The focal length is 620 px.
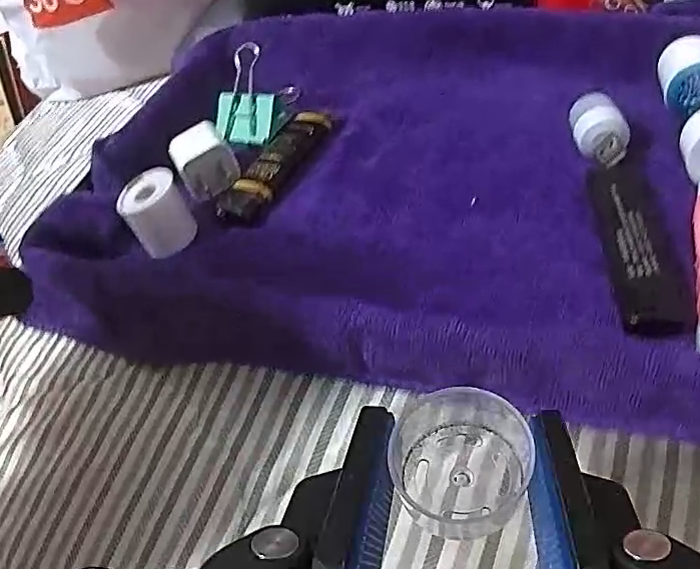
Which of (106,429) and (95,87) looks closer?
(106,429)

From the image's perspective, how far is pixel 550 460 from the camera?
0.10 metres

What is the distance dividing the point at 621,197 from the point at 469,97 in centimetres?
11.5

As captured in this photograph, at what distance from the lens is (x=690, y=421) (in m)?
0.15

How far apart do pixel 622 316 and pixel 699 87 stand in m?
0.11

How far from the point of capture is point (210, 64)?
0.36 meters

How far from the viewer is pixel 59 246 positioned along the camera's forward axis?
0.28 m

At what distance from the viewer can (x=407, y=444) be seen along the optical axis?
4.85 inches

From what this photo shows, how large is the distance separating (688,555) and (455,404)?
60mm

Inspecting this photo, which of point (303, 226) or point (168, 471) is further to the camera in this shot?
point (303, 226)

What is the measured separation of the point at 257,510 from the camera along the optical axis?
193 mm

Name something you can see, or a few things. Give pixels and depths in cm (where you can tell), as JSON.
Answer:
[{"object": "black stick", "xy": [639, 239], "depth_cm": 20.0}, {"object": "purple towel", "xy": [449, 231], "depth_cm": 24.4}, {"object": "clear plastic cup", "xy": [462, 477]}]

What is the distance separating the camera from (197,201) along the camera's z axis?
12.10 inches

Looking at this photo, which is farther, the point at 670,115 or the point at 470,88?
the point at 470,88

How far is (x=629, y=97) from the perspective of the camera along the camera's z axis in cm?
26.9

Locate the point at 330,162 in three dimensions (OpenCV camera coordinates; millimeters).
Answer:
(-10, -59, 297)

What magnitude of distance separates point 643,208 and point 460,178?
8.3 centimetres

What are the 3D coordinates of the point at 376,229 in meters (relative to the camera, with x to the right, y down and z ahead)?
(0.011, -0.023, 0.256)
